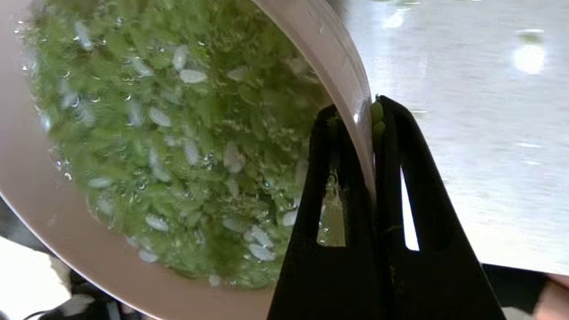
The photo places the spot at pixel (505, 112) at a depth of 32.4 cm.
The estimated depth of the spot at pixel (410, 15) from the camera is 31.8 cm.
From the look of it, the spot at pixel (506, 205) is 36.8 cm from the camera.
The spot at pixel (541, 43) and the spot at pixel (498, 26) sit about 3.1 cm from each other.
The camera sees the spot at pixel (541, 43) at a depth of 28.7 cm.
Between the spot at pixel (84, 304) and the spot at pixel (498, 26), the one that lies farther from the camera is the spot at pixel (84, 304).
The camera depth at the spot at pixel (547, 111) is 31.0 cm.
